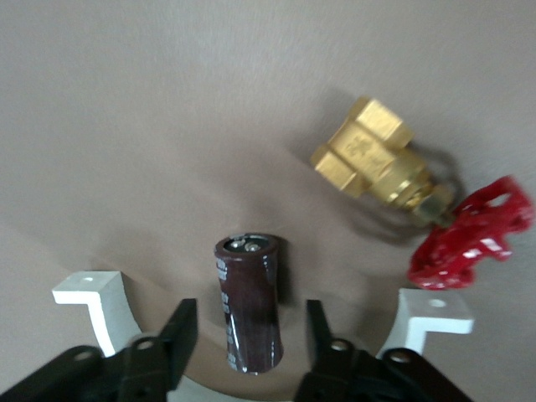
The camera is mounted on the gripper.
- To get the dark brown capacitor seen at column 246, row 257 straight ahead of the gripper, up or down in its camera view?
A. down
B. up
- B
- please estimate depth for the dark brown capacitor
A. 10.0 in
B. 2.9 in
C. 5.3 in
D. 1.5 in
- C
